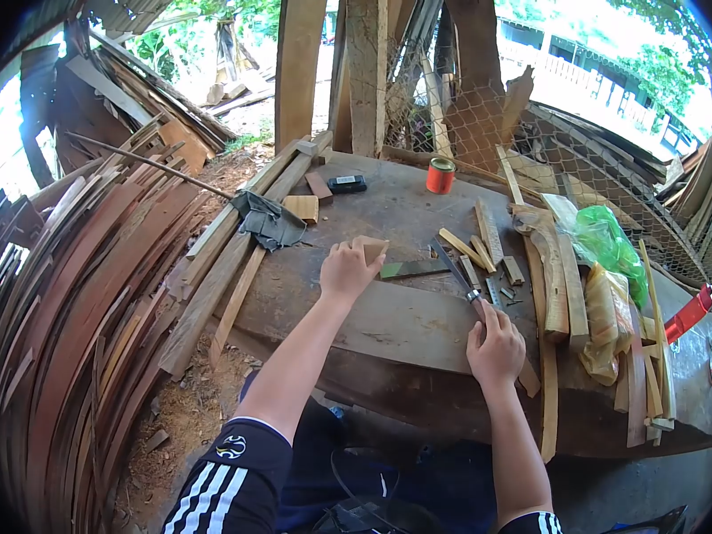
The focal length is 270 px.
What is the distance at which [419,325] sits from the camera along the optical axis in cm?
47.1

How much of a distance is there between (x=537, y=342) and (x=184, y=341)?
2.309 feet

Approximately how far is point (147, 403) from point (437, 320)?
57.85 inches

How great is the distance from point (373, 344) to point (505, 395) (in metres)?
0.241

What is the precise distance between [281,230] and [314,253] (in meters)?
0.101

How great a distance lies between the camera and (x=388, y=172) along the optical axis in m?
0.815

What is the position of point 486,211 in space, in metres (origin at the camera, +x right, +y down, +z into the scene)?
(0.342, -0.147, 0.649)

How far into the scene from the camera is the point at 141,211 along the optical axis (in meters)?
1.326

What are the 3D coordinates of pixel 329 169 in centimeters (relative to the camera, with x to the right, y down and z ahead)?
(-8.5, -30.6, 82.0)

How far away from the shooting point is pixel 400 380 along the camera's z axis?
45.0 centimetres

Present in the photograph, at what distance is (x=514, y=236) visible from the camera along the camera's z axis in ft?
2.135

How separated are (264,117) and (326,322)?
364.4 centimetres

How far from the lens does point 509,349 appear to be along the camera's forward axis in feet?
1.220

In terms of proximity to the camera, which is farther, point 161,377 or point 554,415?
point 161,377

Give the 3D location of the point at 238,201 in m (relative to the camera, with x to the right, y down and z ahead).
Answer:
(-0.314, -0.177, 0.673)

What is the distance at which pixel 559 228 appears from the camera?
660 mm

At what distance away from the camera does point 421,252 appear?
0.609m

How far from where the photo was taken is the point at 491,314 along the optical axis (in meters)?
0.417

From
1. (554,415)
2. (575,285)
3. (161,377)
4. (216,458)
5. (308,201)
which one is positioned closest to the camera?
(216,458)

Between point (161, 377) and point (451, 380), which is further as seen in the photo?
point (161, 377)

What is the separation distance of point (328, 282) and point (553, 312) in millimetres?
439

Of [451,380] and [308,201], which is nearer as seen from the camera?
[451,380]

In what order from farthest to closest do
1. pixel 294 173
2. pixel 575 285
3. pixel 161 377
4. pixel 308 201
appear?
pixel 161 377, pixel 294 173, pixel 308 201, pixel 575 285
